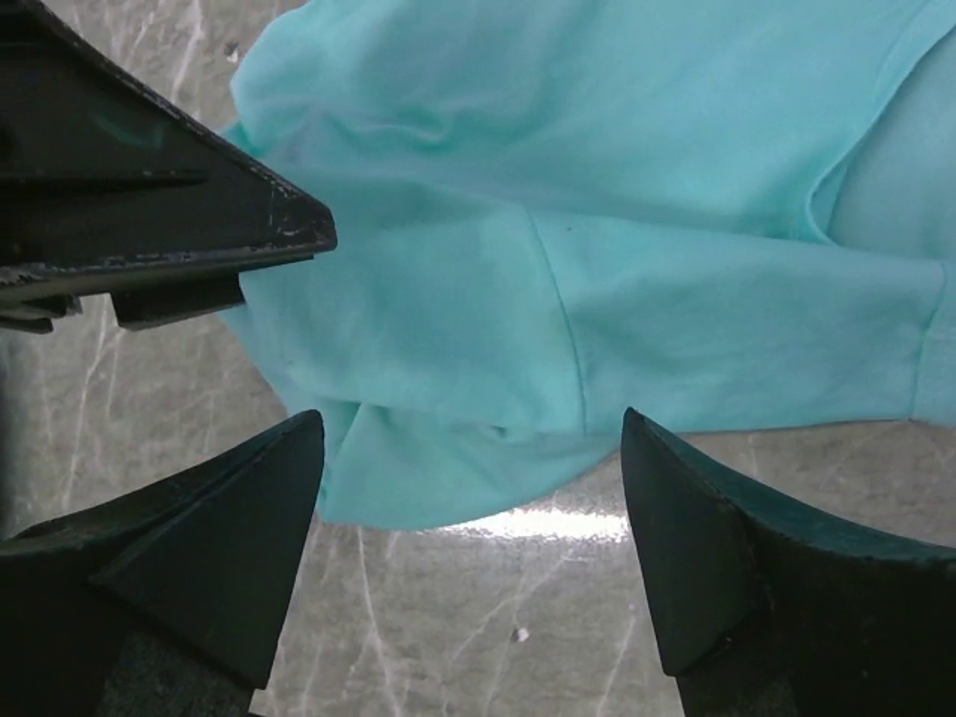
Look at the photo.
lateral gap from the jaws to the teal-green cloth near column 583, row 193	Right 2 inches
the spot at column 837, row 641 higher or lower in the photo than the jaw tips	Lower
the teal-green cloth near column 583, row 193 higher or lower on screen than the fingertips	Higher
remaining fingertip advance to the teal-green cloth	6 inches
